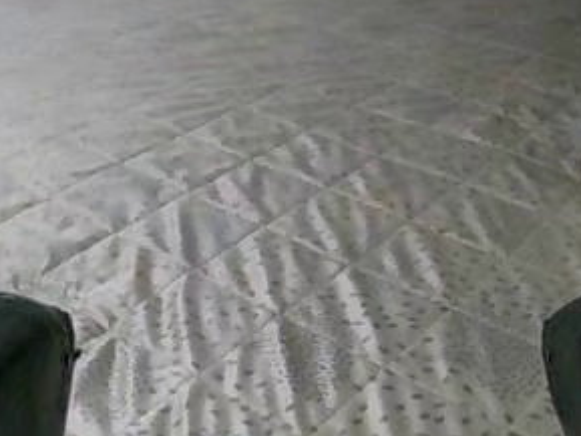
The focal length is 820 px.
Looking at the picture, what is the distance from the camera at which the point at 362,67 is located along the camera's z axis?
3.538ft

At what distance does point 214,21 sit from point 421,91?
1.155ft

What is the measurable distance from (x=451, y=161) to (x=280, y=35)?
392mm

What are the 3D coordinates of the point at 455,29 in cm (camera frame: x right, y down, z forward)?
(23.2, -26.5, 120.0)

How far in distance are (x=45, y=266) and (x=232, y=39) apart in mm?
544

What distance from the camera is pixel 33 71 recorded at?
105.2cm

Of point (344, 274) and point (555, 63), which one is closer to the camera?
point (344, 274)

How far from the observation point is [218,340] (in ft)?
2.073

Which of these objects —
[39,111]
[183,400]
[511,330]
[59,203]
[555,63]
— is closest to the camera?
[183,400]

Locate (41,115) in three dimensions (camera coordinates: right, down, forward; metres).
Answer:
(-0.288, -0.117, 0.949)

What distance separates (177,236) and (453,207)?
0.266 m

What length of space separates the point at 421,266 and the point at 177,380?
0.808 feet

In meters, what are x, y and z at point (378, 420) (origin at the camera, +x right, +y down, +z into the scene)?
(0.061, 0.141, 0.568)

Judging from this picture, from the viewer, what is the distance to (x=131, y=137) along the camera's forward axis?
90.6 cm

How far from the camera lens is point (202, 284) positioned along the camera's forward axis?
2.265 ft

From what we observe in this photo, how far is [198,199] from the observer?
80.1cm

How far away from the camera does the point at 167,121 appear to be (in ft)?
3.084

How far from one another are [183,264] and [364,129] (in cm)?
31.6

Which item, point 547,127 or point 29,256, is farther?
point 547,127

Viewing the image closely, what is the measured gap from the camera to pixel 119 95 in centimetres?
99.4

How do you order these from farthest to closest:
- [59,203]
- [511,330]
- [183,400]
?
[59,203], [511,330], [183,400]

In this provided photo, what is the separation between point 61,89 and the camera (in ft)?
3.305

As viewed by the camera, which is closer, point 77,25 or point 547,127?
point 547,127
